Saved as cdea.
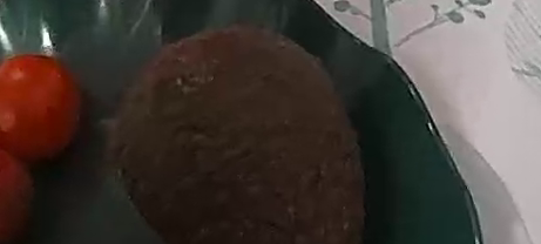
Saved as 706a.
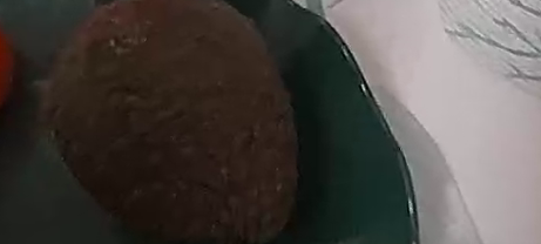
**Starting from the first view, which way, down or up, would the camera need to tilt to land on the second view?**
Down.

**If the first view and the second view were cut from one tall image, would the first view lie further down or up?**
Up.

